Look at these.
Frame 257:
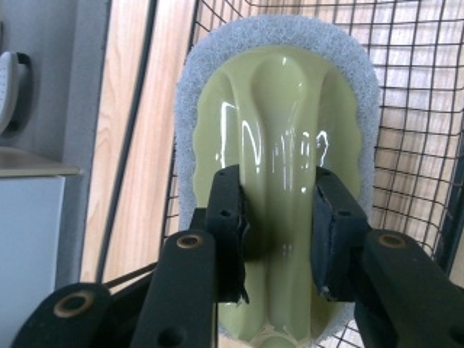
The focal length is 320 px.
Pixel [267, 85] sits 9.0 cm from the camera.
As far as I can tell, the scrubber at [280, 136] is 8.9 cm from the camera.
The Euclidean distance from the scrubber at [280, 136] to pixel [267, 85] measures 1.6 cm.
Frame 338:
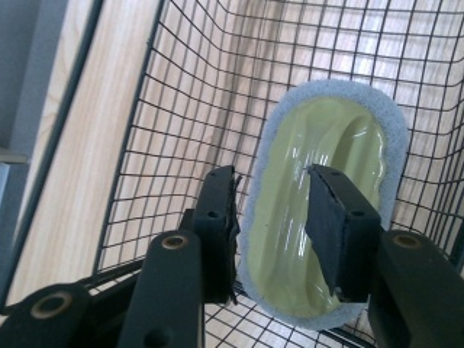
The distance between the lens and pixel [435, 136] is 16.7 cm.
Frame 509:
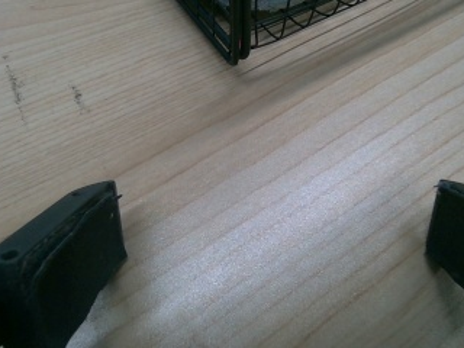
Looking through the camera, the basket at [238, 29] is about 11.0 cm away.
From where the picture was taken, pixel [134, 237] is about 10.4 cm away.
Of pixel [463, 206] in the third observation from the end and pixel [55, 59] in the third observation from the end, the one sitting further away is pixel [55, 59] in the third observation from the end.
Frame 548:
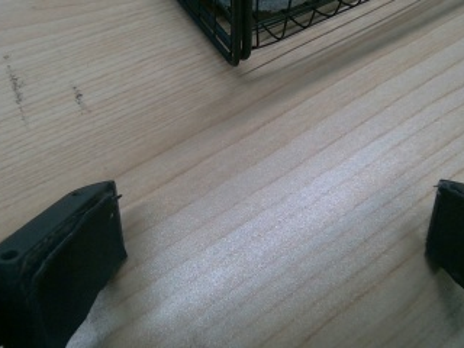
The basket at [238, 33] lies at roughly 11.2 cm from the camera.
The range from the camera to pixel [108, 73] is 13.7 cm.
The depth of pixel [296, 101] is 12.6 cm.
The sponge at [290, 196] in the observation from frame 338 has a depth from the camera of 15.6 cm.
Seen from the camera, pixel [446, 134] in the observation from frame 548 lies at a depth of 11.6 cm.
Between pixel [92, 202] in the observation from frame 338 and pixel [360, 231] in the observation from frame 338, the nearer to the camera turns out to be pixel [360, 231] in the observation from frame 338.
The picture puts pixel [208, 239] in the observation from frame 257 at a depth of 7.3 cm.
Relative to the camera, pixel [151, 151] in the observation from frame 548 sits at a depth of 11.8 cm.
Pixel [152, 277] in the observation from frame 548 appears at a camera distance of 9.8 cm.
